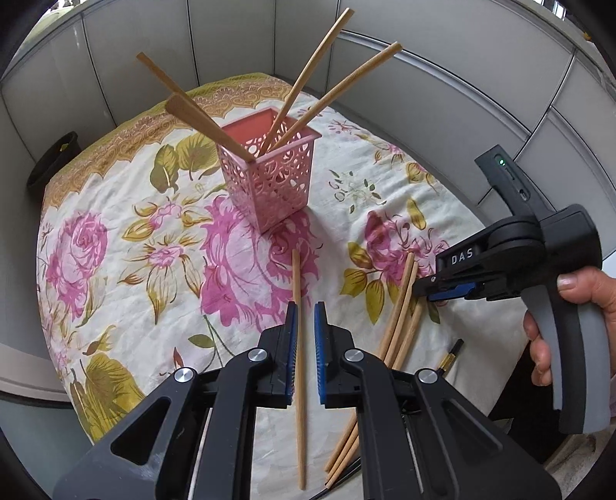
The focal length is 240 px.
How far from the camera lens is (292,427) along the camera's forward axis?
164 mm

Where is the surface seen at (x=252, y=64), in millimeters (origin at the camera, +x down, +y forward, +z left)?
(-899, 858, 268)

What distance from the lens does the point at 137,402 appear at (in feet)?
0.491

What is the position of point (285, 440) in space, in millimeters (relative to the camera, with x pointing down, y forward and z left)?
(163, 156, 19)

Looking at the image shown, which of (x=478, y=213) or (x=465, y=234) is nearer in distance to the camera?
(x=465, y=234)

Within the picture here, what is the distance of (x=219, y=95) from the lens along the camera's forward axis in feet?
1.310

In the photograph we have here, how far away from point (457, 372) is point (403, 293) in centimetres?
10.9

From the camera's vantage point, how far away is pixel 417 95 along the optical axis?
55.7cm

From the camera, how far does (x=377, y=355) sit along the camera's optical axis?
19.8 centimetres

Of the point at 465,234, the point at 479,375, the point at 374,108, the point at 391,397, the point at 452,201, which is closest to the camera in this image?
the point at 391,397

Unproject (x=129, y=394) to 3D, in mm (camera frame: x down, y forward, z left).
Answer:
(142, 152, 177)

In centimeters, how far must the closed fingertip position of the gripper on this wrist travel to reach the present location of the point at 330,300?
9.7

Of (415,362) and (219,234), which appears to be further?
(219,234)

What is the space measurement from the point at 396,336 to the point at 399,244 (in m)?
0.104

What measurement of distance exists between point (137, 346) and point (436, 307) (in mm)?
314

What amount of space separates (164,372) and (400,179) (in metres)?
0.367

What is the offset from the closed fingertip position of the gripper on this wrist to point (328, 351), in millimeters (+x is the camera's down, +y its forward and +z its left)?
(2, -49, -8)

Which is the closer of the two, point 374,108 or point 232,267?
point 232,267

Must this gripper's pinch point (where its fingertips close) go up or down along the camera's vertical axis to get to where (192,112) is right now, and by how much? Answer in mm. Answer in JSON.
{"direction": "up", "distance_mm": 86}

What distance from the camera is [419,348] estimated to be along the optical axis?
0.664 ft

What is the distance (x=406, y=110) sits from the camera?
62.6 cm

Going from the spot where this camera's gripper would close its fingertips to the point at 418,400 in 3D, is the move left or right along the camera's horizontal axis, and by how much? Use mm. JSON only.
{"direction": "right", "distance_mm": 35}

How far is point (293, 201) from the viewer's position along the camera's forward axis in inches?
9.87

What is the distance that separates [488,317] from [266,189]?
0.288 metres

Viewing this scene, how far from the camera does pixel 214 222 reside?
0.844ft

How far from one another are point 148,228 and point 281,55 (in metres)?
1.098

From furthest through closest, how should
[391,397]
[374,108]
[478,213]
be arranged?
1. [374,108]
2. [478,213]
3. [391,397]
